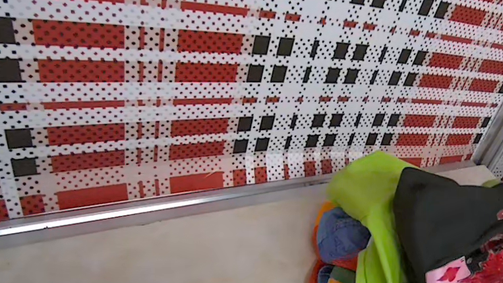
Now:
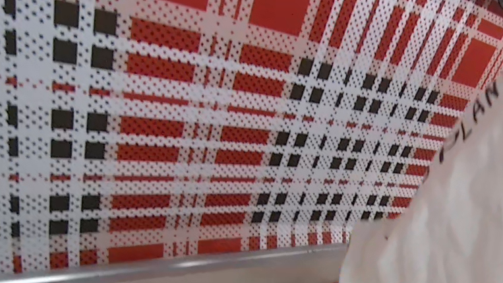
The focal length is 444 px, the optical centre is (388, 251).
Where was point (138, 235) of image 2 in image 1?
[92, 175]
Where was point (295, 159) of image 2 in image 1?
[280, 73]
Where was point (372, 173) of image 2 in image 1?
[379, 86]
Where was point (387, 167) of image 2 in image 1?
[397, 79]
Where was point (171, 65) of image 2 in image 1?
out of view
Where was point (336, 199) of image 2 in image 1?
[335, 120]
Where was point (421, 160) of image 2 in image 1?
[439, 68]
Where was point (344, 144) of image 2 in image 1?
[342, 50]
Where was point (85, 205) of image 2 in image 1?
[13, 142]
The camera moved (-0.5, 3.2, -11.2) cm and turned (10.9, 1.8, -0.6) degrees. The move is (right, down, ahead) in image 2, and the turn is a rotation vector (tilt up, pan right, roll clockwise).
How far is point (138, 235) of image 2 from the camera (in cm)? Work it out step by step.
In image 1: (92, 175)
Lens distortion: small
With the camera's turn undone = (92, 175) rotated by (-10.9, -1.8, 0.6) degrees = (76, 256)
Parallax in x = 76 - 138 = -62 px
Pixels from centre = 76 - 388 = -312 px
Depth = (focal length * move right - pixels from centre * move ahead) / parallax = (444 * (-0.5) - (-312) * (-11.2)) / (-62) = (-222 - 3494.4) / (-62) = -3716.4 / (-62) = 59.9 cm
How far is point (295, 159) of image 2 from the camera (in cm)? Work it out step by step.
In image 1: (280, 73)
Lens distortion: small, but non-square pixels can throw off triangulation
Depth by eye: about 67.2 cm
